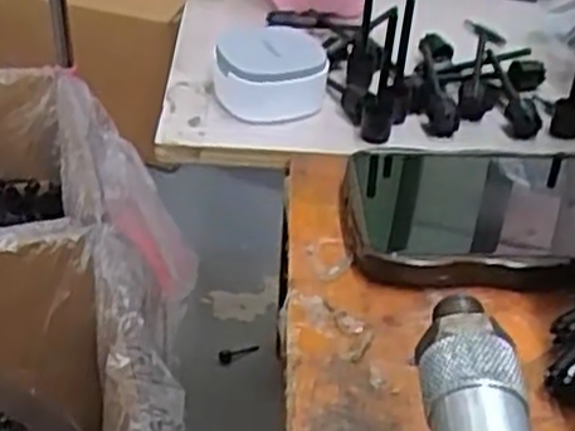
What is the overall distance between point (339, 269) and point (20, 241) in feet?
1.582

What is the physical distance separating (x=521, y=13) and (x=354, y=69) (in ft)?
0.486

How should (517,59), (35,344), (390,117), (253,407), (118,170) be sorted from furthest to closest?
(253,407)
(118,170)
(35,344)
(517,59)
(390,117)

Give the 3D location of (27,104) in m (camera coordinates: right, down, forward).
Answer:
(-0.302, -0.129, 1.014)

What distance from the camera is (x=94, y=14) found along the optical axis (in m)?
1.500

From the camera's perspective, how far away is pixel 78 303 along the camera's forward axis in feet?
2.619

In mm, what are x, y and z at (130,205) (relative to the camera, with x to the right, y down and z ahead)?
(-186, -12, 1043)

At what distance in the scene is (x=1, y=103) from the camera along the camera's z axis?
1.022m

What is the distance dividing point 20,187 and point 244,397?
411mm

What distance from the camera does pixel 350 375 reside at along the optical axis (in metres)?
0.304

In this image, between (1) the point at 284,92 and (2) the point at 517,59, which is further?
(2) the point at 517,59

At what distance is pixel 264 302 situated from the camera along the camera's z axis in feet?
4.417

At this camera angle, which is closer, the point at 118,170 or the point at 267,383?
the point at 118,170

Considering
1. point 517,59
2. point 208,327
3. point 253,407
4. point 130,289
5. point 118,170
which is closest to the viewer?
point 517,59

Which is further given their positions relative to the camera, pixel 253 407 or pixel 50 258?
pixel 253 407

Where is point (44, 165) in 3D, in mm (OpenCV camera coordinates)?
(-292, -61, 1055)

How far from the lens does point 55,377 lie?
836mm

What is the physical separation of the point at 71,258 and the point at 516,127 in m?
0.452

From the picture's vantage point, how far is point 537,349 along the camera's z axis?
318 millimetres

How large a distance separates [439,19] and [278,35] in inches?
6.36

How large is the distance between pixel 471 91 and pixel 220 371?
871 millimetres

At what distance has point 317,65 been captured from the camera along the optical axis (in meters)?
0.433

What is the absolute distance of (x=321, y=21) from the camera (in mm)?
526
